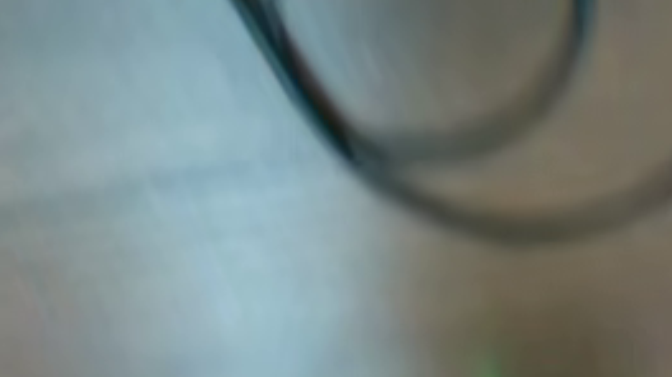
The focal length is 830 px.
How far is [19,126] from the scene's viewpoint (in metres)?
0.21

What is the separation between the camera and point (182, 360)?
0.960ft

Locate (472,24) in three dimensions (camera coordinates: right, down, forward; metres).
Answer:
(0.034, -0.041, 0.204)

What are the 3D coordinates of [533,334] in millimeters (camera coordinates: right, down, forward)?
(72, 53, 307)

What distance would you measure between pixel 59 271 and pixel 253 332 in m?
0.07

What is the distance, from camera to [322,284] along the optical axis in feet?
0.89

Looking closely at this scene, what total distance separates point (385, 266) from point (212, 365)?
0.249ft

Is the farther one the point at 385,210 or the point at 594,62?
the point at 385,210

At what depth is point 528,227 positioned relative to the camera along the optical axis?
26.3 centimetres

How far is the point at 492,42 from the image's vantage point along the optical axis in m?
0.21

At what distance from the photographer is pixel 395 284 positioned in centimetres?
27.6

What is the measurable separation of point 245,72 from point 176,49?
18 millimetres

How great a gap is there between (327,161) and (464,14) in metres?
0.06

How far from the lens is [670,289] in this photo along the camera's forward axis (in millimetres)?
298

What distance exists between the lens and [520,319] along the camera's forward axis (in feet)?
0.98

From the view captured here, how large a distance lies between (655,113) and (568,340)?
0.11 m

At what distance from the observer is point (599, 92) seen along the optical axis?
0.23 metres

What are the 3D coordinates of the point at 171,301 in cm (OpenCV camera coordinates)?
(-5.3, 3.6, 26.8)
